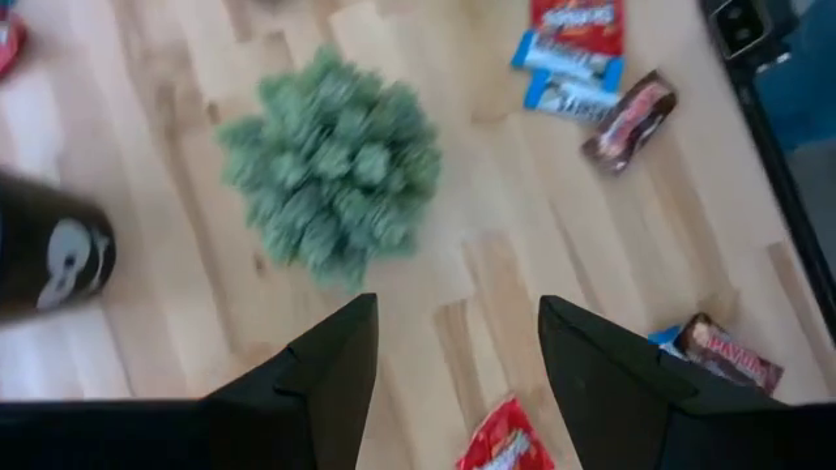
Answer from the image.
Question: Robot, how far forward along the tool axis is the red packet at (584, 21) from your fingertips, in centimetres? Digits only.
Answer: 31.9

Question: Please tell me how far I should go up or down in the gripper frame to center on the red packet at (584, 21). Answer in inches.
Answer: 4.3 up

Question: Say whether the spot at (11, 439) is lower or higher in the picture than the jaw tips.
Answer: lower

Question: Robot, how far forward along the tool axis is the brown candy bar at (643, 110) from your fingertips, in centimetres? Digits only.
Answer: 27.4

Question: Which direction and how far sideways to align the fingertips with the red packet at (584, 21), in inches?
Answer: 5.2 to the right

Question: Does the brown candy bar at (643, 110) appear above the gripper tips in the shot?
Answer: yes

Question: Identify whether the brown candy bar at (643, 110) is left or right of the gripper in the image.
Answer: right

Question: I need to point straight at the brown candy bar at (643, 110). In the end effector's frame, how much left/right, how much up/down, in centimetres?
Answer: 17.5 to the right / 3.7 up

